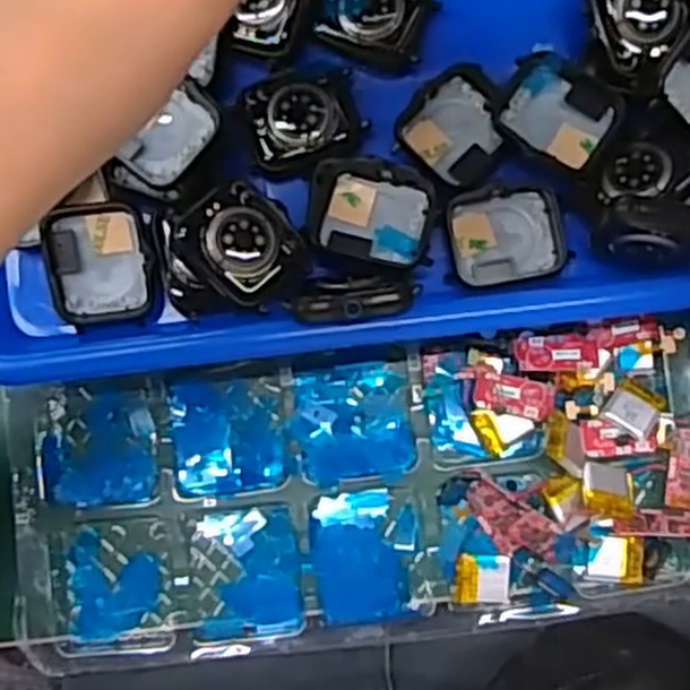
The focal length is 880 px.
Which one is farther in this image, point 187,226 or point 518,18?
point 518,18

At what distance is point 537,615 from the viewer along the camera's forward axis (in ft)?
1.080

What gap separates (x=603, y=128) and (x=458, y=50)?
0.063 metres

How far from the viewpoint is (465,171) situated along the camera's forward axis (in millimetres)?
337

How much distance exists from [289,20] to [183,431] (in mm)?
159

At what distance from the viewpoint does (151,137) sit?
1.061 feet

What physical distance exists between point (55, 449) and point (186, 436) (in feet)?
0.169

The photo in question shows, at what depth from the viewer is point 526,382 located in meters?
0.334

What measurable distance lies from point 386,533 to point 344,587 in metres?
0.026

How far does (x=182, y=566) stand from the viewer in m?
0.336

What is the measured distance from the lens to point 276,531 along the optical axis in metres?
0.338

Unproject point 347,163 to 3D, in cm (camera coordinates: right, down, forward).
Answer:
(0.1, -6.5, 32.7)

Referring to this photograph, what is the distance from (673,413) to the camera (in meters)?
0.332

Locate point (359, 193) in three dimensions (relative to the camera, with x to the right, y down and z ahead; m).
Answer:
(0.006, -0.055, 0.331)

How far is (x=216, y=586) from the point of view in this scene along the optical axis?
1.103 feet

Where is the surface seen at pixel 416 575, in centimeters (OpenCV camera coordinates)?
(2.8, 8.9, 33.4)

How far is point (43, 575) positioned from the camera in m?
0.331

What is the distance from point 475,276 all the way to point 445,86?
0.238 ft

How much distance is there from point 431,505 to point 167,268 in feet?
0.438
